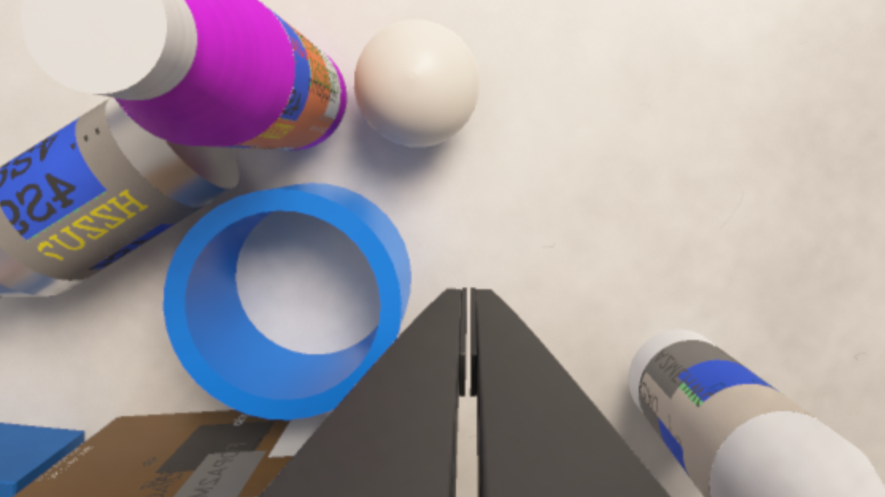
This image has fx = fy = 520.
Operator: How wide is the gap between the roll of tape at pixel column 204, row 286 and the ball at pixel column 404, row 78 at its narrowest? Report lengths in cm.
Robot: 3
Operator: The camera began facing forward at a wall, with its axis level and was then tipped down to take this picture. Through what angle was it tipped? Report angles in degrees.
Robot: 80
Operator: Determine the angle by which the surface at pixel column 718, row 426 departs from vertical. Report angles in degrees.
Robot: 0
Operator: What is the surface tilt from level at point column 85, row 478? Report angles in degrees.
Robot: 90
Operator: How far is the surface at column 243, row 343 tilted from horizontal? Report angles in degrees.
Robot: 90
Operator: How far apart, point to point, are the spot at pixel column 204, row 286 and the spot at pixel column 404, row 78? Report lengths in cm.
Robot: 12
